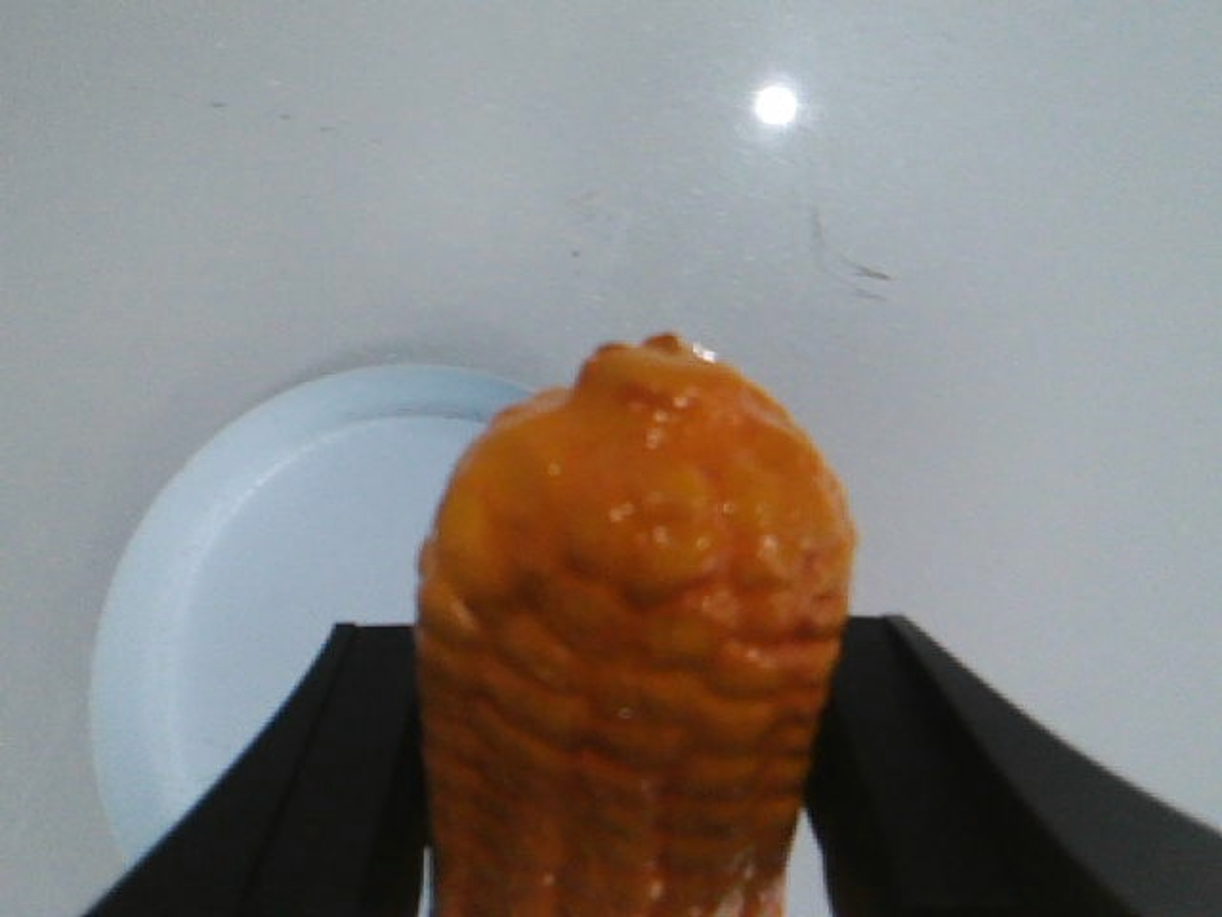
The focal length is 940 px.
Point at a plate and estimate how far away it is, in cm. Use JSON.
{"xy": [231, 575], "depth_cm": 28.9}
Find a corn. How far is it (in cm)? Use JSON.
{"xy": [640, 518], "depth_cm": 8.7}
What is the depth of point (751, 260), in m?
0.290
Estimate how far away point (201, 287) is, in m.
0.307
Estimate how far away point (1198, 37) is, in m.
0.287
